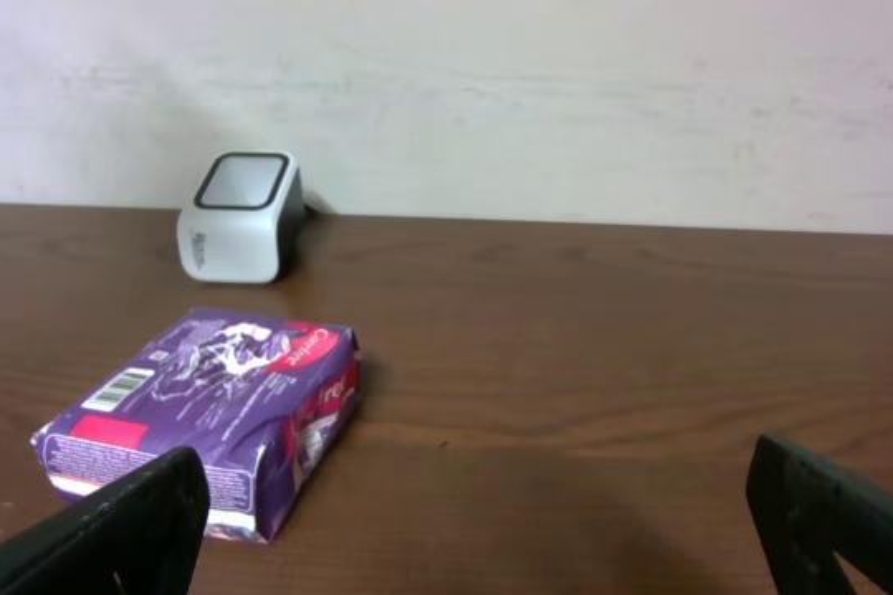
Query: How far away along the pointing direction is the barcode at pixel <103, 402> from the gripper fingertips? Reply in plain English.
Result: 14.5 centimeters along the approach axis.
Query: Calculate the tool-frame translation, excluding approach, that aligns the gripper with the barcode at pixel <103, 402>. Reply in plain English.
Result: It's 18.2 centimeters to the left and 8.7 centimeters down in the gripper's frame.
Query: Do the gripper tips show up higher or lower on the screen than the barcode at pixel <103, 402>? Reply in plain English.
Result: In the frame, the gripper tips appear lower than the barcode at pixel <103, 402>.
